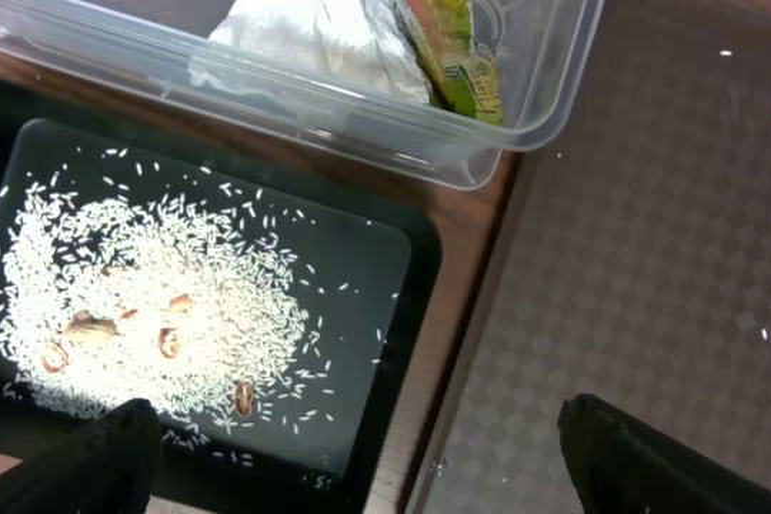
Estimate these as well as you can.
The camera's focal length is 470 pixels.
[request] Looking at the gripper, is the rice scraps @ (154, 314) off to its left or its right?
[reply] left
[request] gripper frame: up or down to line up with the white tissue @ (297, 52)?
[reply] up
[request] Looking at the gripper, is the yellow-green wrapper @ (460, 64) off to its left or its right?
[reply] right
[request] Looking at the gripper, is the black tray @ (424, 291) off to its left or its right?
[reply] right
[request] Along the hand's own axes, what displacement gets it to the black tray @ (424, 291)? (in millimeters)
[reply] 40mm to the right, then 67mm down, then 168mm forward
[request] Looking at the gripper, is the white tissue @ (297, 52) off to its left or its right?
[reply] left
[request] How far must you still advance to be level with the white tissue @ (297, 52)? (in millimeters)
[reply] 223mm
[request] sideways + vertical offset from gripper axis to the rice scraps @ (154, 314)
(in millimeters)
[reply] 122mm to the left, then 82mm down
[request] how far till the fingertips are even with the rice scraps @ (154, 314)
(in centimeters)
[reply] 16.5cm
